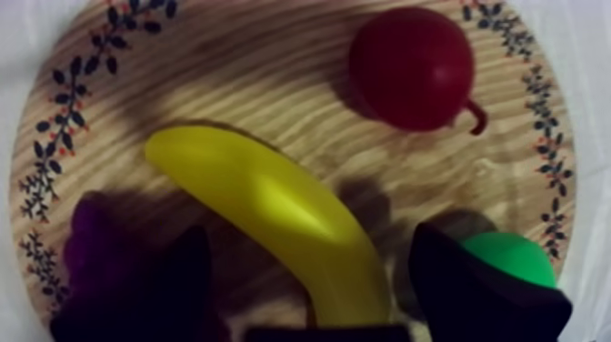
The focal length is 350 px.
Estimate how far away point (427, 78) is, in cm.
11.2
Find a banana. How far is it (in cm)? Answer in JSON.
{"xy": [273, 210], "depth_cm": 11.8}
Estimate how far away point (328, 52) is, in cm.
14.5
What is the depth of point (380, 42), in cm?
11.4
